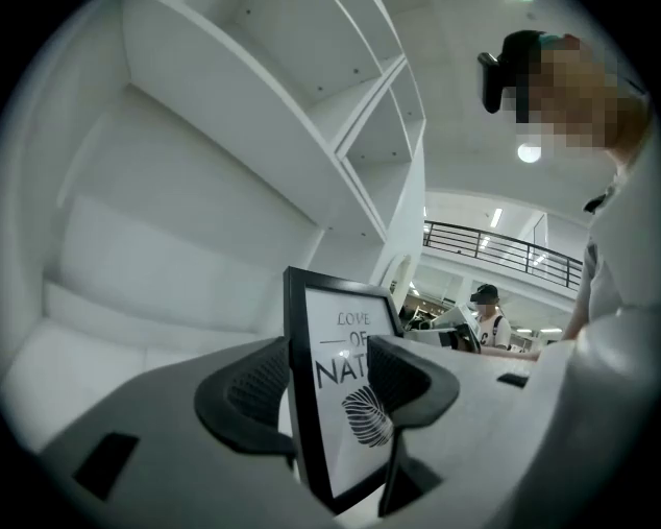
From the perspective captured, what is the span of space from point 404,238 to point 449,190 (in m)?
3.996

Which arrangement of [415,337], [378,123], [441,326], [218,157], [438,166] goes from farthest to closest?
1. [438,166]
2. [378,123]
3. [218,157]
4. [441,326]
5. [415,337]

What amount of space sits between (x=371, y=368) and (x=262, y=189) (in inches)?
18.35

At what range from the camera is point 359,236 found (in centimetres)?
51.2

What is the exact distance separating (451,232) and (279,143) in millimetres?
4771

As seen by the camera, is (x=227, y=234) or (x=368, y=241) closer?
(x=227, y=234)

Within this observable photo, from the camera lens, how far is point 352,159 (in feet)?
1.881

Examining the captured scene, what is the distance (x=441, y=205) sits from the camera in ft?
13.312

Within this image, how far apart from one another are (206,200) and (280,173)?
19.0 centimetres

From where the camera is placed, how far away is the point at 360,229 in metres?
0.452

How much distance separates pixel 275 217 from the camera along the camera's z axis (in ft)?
1.482

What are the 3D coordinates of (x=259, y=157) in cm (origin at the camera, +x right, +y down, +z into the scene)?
(-15.6, -23.4, 28.7)

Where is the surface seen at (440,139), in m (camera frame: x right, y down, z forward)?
(2.756, -3.142, 2.817)

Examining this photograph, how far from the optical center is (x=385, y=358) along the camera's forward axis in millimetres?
74

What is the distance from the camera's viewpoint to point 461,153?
108.49 inches

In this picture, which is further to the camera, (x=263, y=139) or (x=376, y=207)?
(x=376, y=207)

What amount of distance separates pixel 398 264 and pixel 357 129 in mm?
1105

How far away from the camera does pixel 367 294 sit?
0.542 feet

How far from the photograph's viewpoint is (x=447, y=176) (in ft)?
11.283

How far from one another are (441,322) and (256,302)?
491 mm

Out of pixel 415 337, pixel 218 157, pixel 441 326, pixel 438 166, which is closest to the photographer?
pixel 415 337

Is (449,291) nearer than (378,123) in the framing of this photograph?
No

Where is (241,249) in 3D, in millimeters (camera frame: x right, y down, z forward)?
(-247, -40, 402)
